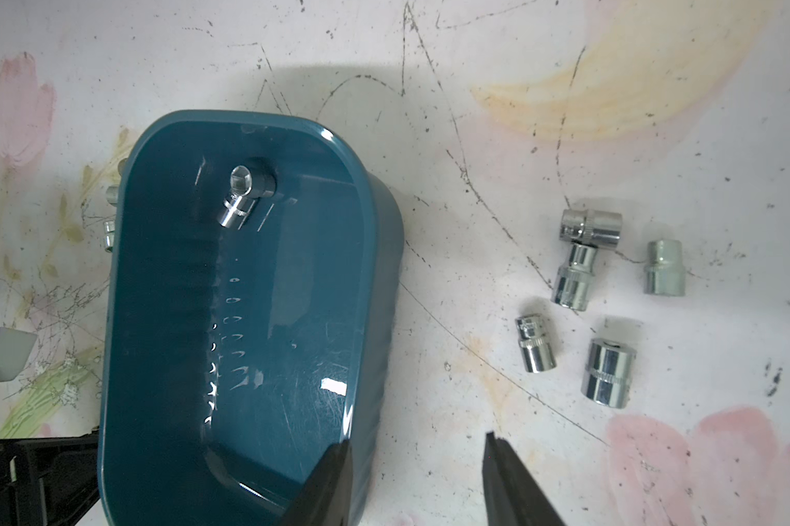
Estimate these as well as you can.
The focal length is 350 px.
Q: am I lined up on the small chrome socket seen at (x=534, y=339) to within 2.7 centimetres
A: No.
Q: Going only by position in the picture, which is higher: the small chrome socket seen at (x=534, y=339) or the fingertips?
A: The small chrome socket seen at (x=534, y=339).
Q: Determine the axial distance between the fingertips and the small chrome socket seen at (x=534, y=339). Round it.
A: 3 inches.
